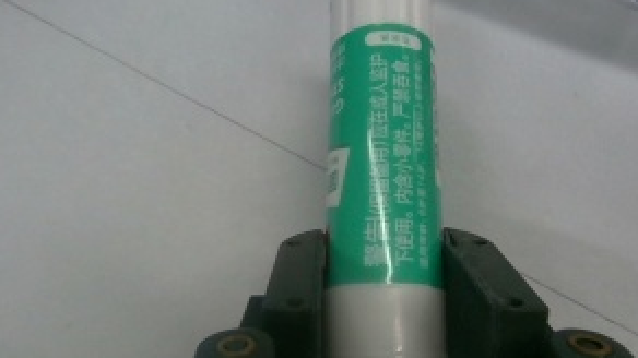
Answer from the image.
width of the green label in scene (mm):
19
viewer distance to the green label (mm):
80
